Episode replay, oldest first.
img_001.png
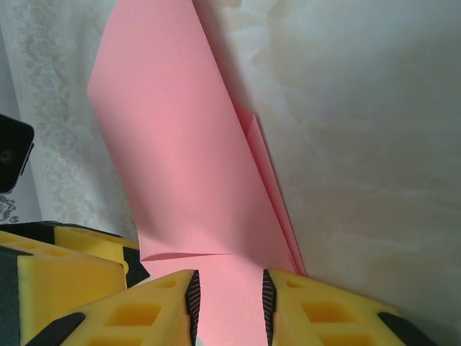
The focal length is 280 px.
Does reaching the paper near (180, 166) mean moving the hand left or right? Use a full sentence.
Horizontally, the paper near (180, 166) is offset from the gripper to the left.
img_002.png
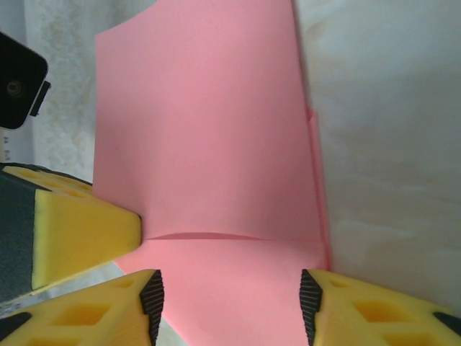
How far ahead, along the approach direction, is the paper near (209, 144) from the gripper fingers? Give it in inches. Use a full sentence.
Measured along the approach axis, the fingertips are short of the paper near (209, 144) by 2.2 inches.
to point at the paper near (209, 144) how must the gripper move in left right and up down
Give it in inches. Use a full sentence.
Along its own axes, the gripper should go toward the paper near (209, 144) by 0.4 inches to the left and 1.1 inches up.
